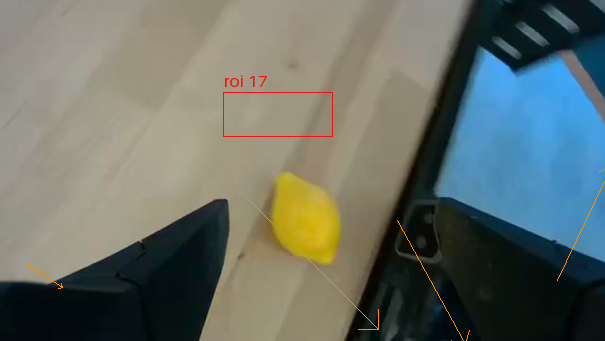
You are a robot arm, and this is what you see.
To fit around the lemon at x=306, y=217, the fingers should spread forty-four millimetres.
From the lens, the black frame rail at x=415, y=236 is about two hundred forty-seven millimetres away.
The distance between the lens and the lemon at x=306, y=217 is two hundred fourteen millimetres.
